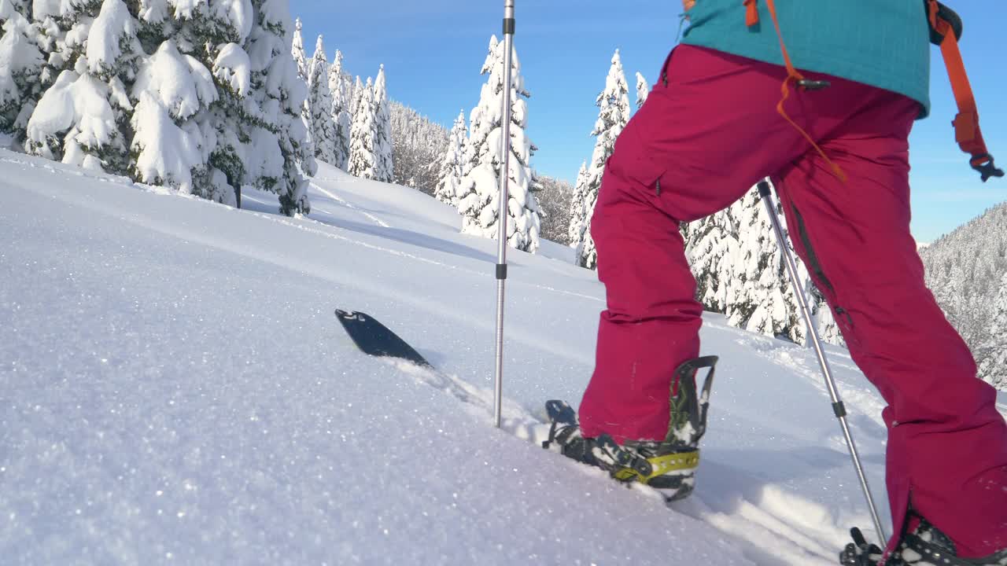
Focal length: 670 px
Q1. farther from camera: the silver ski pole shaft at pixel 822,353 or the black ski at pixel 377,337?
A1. the black ski

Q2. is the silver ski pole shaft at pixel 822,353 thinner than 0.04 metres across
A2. yep

